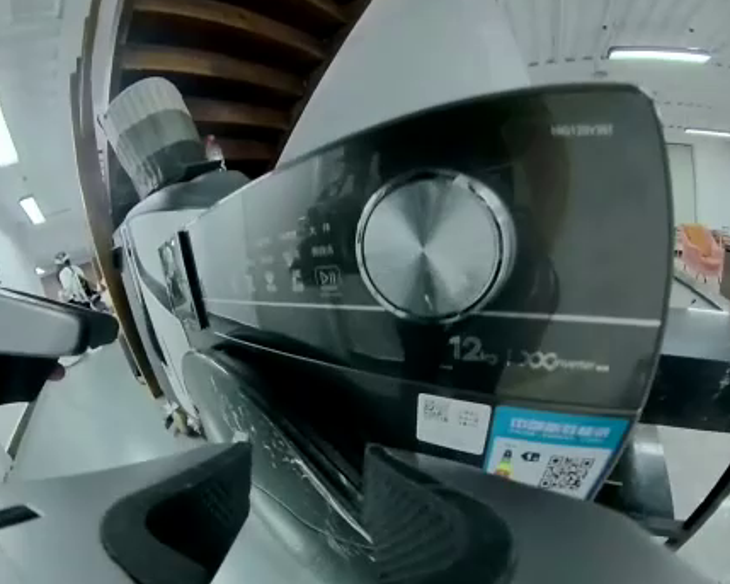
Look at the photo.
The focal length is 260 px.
Prompt: camera to the spot at pixel x=215, y=288 longer than camera to the spot at pixel x=242, y=104?
Response: Nope.

Prompt: How much further away from here is the spot at pixel x=125, y=120 than the spot at pixel x=308, y=183? Measure in cm.
Response: 47.2 cm.

Prompt: which one closer to camera, the spot at pixel x=254, y=126 or the spot at pixel x=513, y=114?
Response: The spot at pixel x=513, y=114.

Prompt: How far into the scene is the spot at pixel x=327, y=315, counting from the camera? Measure in cm.
Response: 16.1 cm.

Prompt: Find the distance between the spot at pixel x=215, y=288 and the spot at pixel x=242, y=104. Measure in cm.
Response: 179.2 cm.

